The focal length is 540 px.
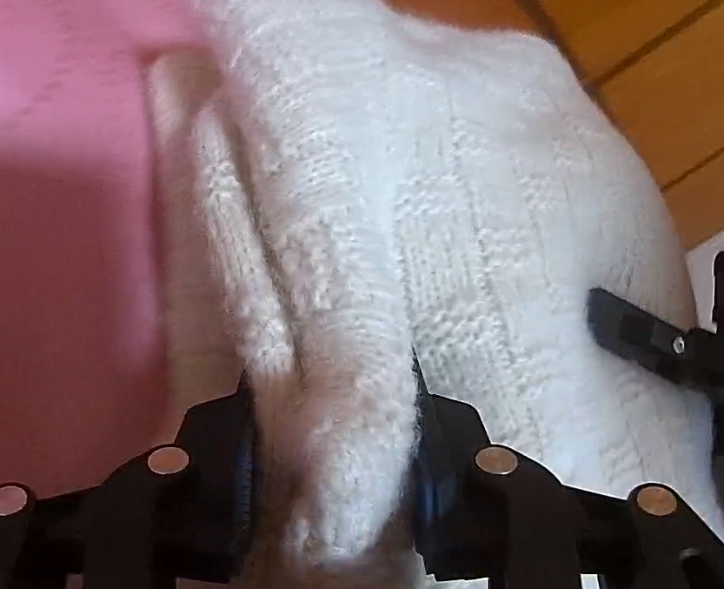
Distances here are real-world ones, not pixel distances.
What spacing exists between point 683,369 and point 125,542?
6.88 inches

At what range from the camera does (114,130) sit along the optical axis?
0.159 meters

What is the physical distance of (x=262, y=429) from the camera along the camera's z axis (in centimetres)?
10.0

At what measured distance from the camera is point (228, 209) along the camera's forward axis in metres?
0.119

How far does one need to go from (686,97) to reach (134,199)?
832 mm

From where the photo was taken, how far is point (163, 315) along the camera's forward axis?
14.2 centimetres

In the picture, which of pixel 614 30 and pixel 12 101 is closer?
pixel 12 101

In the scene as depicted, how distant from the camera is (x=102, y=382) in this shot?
0.121 meters

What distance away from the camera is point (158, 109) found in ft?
0.565

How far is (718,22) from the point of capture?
55.6 centimetres

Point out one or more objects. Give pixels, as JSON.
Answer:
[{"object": "white knit", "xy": [445, 189]}]

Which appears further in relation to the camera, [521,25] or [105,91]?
[521,25]

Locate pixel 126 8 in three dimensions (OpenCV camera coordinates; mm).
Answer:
(-105, -126, 198)

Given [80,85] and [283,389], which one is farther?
[80,85]

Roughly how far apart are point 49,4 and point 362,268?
0.540 feet

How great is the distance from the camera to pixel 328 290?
0.361ft

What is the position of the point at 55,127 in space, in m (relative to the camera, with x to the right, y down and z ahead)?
(-0.094, -0.049, 0.140)

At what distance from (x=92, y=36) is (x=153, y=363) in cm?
13.2
